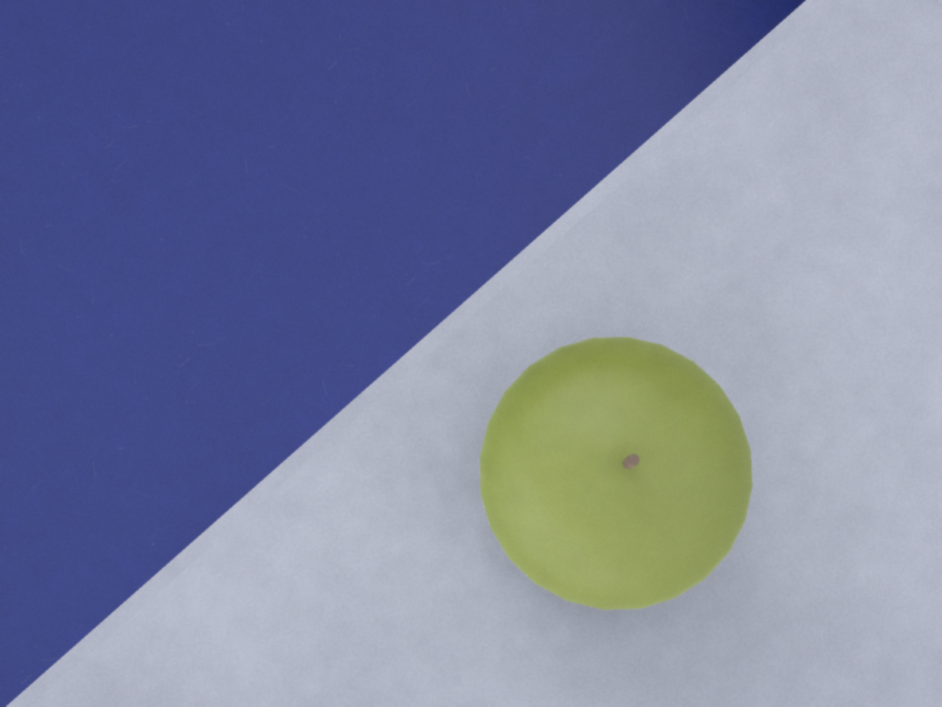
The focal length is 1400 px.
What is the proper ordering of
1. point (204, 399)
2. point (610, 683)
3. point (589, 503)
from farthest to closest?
1. point (204, 399)
2. point (610, 683)
3. point (589, 503)

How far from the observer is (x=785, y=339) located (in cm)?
36.5

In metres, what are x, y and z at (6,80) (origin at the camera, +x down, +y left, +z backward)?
(-0.197, 0.336, -1.016)

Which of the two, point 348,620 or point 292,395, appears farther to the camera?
point 292,395

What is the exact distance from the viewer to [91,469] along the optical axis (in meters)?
0.97

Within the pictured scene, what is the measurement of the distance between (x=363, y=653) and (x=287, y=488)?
1.81 inches

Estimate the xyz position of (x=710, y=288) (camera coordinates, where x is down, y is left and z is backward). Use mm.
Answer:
(-17, -63, -367)

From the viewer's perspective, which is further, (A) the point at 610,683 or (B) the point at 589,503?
(A) the point at 610,683

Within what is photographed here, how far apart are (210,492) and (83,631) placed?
126 millimetres

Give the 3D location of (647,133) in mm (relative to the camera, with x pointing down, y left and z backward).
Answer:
(-158, -127, -1010)

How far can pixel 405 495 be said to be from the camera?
359 mm

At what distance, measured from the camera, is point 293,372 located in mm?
984

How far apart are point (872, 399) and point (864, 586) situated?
4.8 cm

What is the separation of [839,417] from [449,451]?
3.98 inches

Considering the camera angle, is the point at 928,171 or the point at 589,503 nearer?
the point at 589,503

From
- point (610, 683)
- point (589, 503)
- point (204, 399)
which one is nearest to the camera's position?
point (589, 503)

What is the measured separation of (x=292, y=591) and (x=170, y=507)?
63.7 cm

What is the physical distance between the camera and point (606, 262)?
14.50 inches

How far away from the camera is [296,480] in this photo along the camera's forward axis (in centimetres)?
36.0

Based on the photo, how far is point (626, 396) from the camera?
30.6 cm

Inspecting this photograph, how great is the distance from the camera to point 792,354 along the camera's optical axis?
0.36 m

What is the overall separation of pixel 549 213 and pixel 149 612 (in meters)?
0.68

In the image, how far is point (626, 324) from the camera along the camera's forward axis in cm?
36.6
